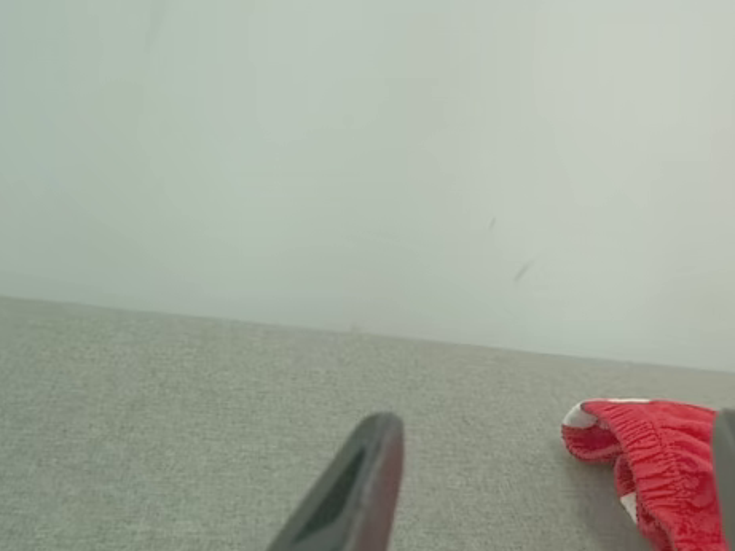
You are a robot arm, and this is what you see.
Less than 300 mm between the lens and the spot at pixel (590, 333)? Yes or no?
no
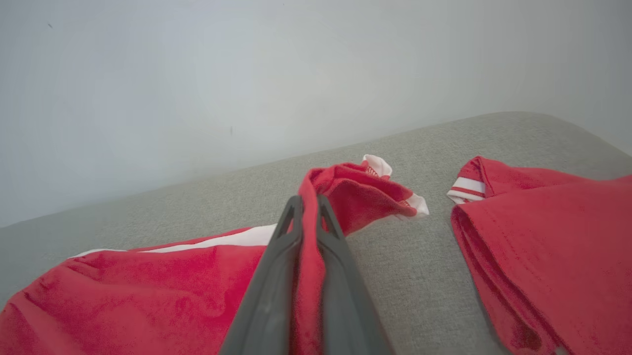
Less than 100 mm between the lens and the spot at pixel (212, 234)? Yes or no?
no
